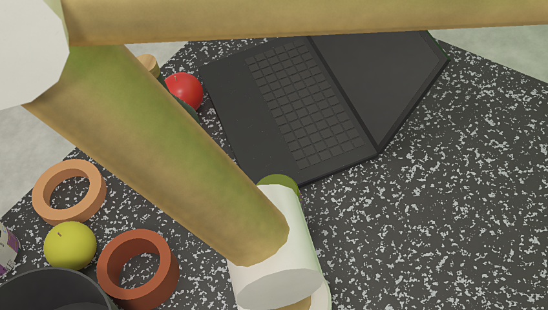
The spot at (541, 30) vs the laptop at pixel (320, 99): how much deeper into the scene is the first? I need it in m. Leave out the unit.
1.060
So which is further, the spot at (309, 141) or the spot at (440, 4)?
spot at (309, 141)
Tell me how far into the scene the spot at (24, 79) sits, measured from the camera. I need it in m. Leave out the unit.
0.311
